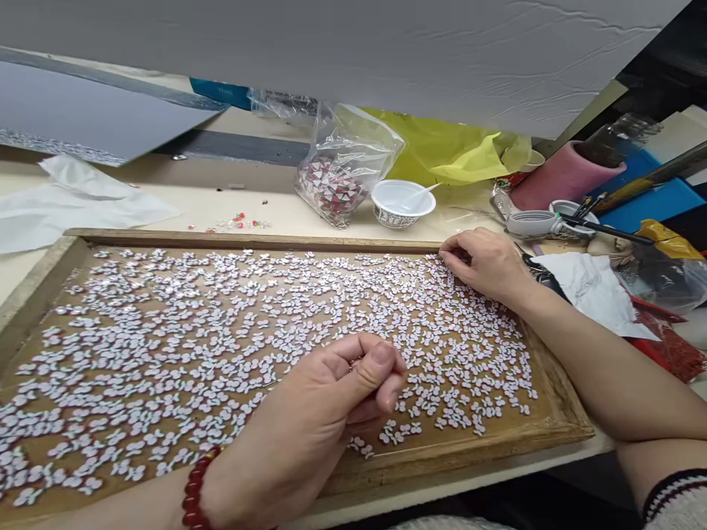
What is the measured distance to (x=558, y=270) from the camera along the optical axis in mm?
270

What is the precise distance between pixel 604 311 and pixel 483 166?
0.923 ft

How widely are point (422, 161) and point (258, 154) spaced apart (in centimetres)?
26.3

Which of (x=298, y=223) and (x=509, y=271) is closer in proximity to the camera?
(x=509, y=271)

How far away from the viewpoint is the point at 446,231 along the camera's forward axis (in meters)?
0.330

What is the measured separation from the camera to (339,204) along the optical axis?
28.6 centimetres

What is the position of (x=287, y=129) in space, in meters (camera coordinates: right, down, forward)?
(-0.115, -0.325, 0.438)

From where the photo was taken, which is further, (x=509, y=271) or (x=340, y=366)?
(x=509, y=271)

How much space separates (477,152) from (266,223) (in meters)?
0.271

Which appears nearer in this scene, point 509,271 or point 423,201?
point 509,271

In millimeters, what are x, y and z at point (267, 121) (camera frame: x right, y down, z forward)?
(-150, -342, 442)

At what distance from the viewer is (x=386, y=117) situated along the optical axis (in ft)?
1.081

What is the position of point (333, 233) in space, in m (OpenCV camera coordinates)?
(-0.024, -0.055, 0.311)

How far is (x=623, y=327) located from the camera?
0.784 feet

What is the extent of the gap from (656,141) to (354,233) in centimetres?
48.6

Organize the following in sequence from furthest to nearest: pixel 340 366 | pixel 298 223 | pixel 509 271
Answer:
pixel 298 223
pixel 509 271
pixel 340 366

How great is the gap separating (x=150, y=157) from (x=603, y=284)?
670 millimetres

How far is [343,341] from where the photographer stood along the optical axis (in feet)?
0.566

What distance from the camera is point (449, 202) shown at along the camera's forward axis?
36.9cm

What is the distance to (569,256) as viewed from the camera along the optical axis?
0.289 m

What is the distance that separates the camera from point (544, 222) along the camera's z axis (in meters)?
0.297

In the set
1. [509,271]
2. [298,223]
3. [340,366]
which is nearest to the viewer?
[340,366]

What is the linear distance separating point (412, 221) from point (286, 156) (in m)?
0.258
